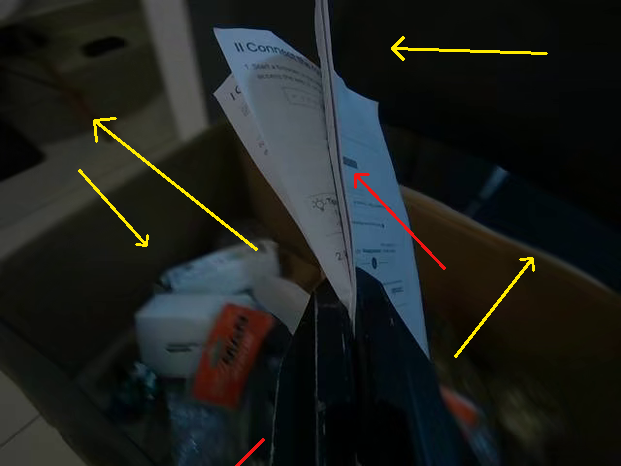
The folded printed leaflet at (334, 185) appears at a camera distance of 10.5 centimeters.
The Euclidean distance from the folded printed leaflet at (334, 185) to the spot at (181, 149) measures 28.2 centimeters.
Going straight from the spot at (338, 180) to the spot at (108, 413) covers 35.7 centimeters.
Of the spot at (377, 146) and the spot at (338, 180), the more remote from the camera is the spot at (377, 146).
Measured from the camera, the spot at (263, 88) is 11.7 centimeters away.
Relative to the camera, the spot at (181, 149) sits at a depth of 35.2 centimeters.
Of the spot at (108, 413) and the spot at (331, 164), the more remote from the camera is the spot at (108, 413).
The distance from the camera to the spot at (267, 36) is 13.0 centimeters.
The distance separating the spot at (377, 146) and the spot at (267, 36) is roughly 6.2 centimeters.
